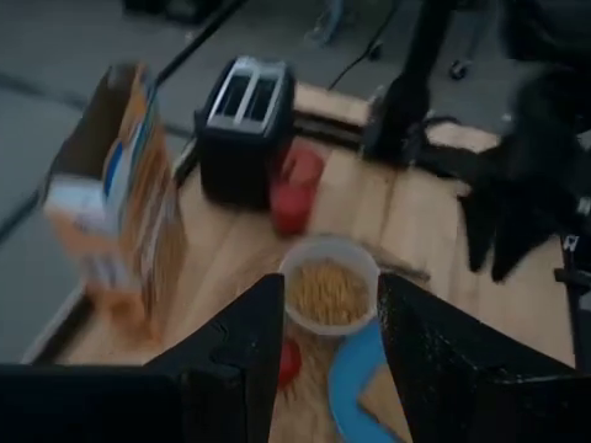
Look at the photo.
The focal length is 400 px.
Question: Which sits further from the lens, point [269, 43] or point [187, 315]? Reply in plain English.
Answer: The more distant is point [269, 43].

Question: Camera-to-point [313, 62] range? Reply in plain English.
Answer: It's 2.73 m away.

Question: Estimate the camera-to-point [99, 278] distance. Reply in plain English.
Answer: Its depth is about 0.41 m.

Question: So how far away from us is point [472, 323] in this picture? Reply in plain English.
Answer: Close to 0.08 m.

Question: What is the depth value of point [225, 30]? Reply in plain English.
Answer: Roughly 2.93 m.

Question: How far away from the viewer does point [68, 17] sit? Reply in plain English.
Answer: 2.88 m.

